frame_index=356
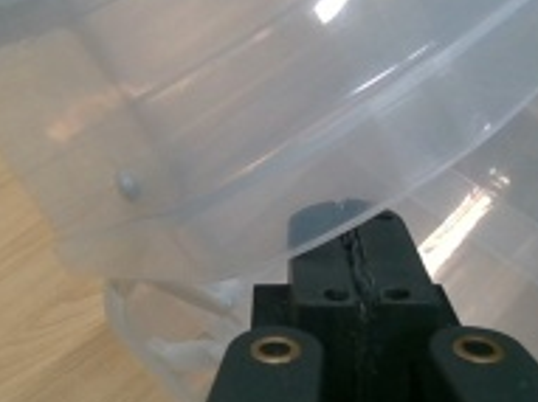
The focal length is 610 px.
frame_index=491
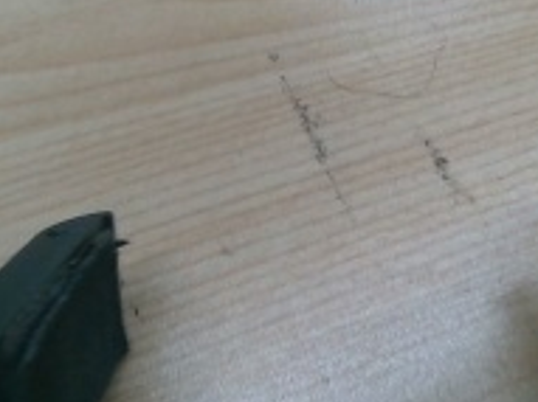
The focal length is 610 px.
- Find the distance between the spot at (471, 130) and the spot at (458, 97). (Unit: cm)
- 0.9 cm.
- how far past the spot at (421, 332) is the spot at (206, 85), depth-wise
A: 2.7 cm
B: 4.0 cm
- A
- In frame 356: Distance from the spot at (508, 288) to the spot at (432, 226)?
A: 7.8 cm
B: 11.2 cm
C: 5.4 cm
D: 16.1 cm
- C
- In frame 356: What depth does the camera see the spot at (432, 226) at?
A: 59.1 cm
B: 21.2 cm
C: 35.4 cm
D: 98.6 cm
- C
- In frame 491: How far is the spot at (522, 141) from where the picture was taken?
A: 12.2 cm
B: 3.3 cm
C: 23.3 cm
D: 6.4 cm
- A
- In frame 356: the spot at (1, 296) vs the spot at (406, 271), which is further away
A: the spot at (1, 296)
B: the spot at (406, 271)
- A
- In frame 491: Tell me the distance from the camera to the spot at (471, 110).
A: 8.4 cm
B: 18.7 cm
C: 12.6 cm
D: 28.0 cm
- C
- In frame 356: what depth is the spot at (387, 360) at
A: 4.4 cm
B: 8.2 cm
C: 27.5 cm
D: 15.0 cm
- B
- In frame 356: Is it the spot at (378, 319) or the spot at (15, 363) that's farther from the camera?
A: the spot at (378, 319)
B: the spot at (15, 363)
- B
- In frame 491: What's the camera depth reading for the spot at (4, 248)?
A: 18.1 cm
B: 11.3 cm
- B
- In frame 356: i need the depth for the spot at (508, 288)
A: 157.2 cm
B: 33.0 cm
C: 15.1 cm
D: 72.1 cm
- B
